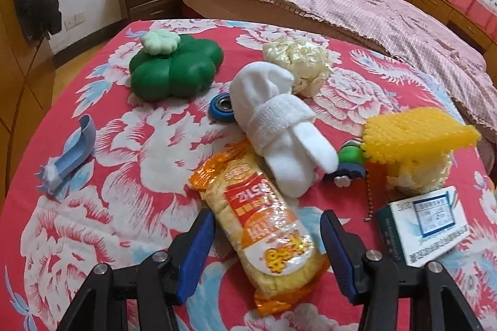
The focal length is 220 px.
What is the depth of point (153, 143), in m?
0.148
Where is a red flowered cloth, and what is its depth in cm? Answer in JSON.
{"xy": [123, 206], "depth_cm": 11.9}
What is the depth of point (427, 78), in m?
0.300
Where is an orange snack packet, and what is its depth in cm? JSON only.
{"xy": [283, 264], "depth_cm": 9.6}
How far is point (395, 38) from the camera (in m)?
0.551
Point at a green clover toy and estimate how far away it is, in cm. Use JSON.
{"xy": [179, 65], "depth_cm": 16.3}
